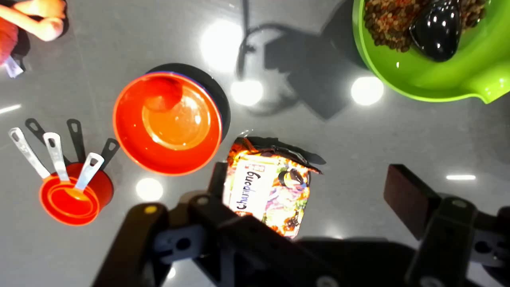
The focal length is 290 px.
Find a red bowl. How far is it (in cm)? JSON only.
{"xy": [170, 160], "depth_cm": 42.4}
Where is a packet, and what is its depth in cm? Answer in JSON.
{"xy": [266, 189], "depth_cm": 41.4}
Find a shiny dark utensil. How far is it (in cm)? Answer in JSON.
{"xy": [436, 26], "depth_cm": 32.4}
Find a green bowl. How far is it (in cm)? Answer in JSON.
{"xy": [473, 75], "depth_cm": 33.1}
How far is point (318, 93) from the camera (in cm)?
40.1
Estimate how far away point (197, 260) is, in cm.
11.4
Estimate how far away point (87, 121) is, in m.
0.433
